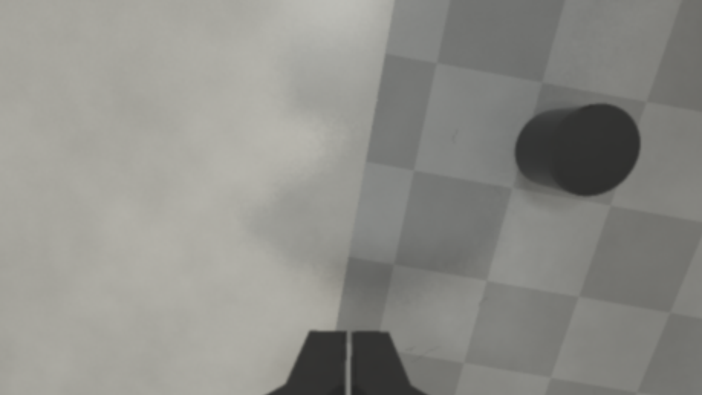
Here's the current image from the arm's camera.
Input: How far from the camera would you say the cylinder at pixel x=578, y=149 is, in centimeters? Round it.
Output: About 12 centimeters.
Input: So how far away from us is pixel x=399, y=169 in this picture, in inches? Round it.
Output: About 6 inches.
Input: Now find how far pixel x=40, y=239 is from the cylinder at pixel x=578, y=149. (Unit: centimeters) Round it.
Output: About 22 centimeters.
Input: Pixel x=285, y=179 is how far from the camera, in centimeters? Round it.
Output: About 16 centimeters.
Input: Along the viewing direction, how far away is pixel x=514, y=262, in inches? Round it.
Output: About 6 inches.
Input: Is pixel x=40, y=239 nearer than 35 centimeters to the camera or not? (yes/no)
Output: Yes.
